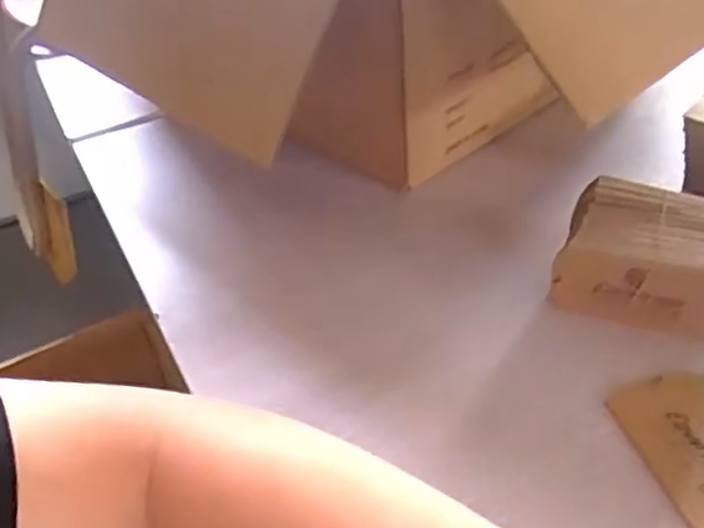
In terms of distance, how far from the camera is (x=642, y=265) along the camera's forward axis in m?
0.418

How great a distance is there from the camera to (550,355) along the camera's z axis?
1.432ft

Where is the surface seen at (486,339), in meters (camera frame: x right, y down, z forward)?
(0.081, 0.046, 0.454)

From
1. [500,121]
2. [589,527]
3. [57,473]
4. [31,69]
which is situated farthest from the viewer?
[31,69]

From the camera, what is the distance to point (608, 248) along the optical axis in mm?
426

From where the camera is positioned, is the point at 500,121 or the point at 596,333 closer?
the point at 596,333

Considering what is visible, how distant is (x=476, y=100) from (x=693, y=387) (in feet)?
0.907

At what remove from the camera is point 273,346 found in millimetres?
466

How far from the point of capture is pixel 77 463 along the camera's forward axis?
285 millimetres

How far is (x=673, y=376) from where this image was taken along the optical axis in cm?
41.5

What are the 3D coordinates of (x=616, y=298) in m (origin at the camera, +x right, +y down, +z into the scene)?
(0.155, 0.020, 0.444)

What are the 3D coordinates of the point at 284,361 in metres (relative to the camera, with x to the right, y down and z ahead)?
(-0.041, 0.060, 0.454)

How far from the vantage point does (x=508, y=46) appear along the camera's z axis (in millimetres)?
583

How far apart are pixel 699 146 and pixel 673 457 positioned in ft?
0.830

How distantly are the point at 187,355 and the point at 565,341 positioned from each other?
0.229 m

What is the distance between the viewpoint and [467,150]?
0.617m

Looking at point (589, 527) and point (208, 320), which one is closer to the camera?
point (589, 527)

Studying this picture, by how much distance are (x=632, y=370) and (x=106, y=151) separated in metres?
0.497

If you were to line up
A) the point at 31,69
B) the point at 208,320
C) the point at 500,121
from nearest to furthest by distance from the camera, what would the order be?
the point at 208,320 < the point at 500,121 < the point at 31,69

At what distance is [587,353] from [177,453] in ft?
0.828

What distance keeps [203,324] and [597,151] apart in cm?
35.9

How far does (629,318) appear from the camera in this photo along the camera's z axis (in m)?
0.448

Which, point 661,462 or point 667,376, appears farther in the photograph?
point 667,376
